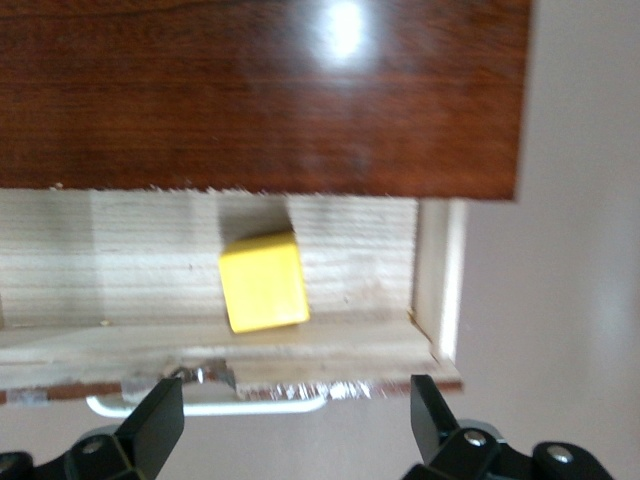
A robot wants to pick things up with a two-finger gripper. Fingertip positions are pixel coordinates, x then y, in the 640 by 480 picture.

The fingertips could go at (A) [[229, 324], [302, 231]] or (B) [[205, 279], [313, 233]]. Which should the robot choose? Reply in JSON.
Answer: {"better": "B", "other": "blocked"}

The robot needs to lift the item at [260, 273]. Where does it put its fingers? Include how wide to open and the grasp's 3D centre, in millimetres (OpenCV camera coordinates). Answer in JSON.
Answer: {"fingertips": [[213, 287], [316, 269]], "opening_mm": 76, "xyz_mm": [-42, 27, 282]}

